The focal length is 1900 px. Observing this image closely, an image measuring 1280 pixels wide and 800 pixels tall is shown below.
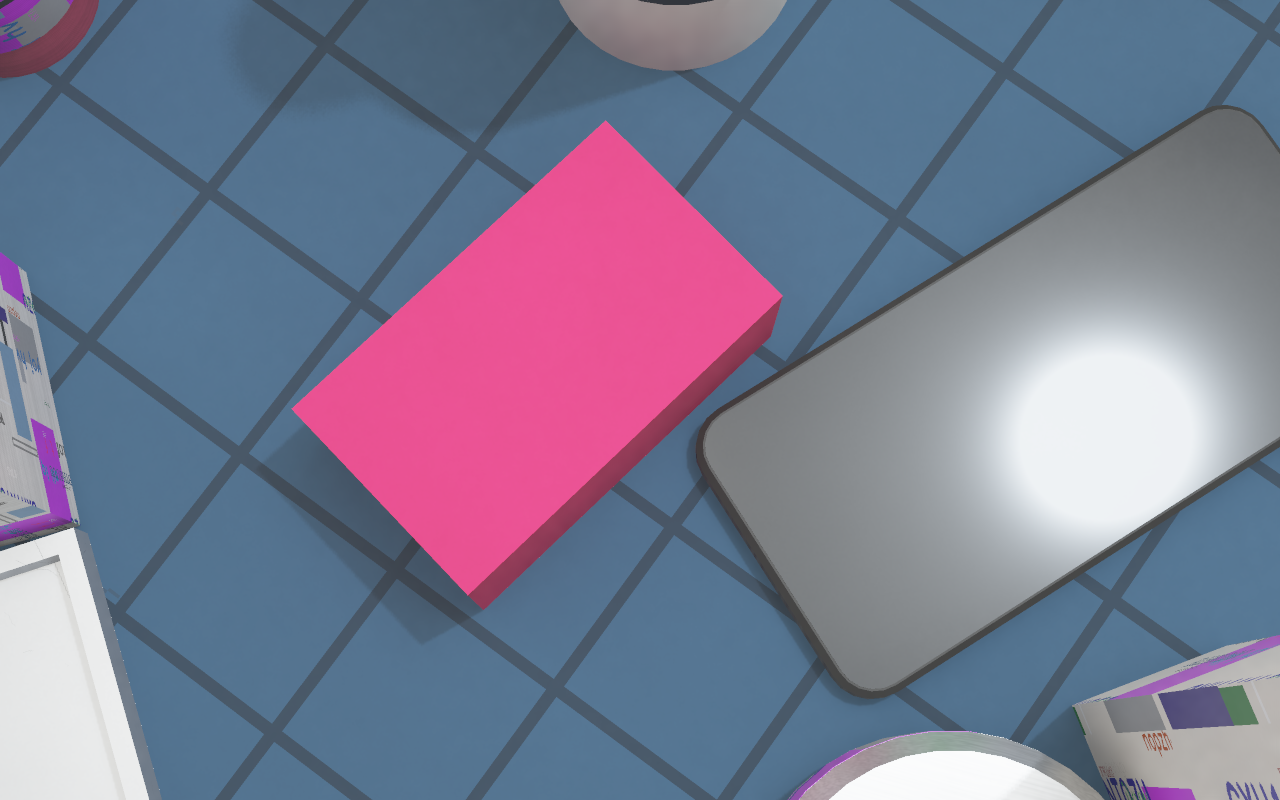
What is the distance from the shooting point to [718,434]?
16.85 inches

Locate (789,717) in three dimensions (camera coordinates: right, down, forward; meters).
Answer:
(0.033, 0.071, 0.424)

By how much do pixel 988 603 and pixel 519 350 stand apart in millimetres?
119

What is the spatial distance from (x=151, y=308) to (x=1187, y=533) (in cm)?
24.4

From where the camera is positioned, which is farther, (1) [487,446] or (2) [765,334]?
(2) [765,334]

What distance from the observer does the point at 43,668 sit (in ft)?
1.390

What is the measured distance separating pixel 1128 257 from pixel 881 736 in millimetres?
123

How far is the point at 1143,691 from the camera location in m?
0.375

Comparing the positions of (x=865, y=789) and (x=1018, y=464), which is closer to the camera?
(x=865, y=789)

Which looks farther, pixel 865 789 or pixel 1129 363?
pixel 1129 363

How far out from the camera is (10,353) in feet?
1.351

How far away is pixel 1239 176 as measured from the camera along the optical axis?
439mm

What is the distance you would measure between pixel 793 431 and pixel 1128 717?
98 millimetres

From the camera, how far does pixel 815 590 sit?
0.421m

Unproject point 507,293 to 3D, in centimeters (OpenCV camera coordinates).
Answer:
(-2.8, -2.3, 40.3)

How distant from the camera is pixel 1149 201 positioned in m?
0.438

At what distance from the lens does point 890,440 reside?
1.403ft

